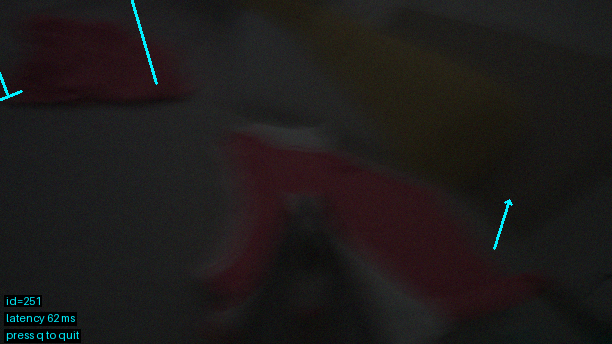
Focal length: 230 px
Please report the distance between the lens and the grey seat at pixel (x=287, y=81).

approx. 28.5 inches

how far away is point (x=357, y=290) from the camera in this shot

approx. 2.5 inches

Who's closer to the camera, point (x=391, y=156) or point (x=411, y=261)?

point (x=411, y=261)

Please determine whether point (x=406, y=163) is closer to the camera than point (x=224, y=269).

nope

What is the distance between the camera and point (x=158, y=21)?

approx. 70.3 inches

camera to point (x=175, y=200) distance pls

approx. 7.9 inches

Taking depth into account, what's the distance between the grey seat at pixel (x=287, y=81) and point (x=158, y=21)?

approx. 71.3 inches

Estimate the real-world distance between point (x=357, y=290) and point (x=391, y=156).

approx. 32.4 inches

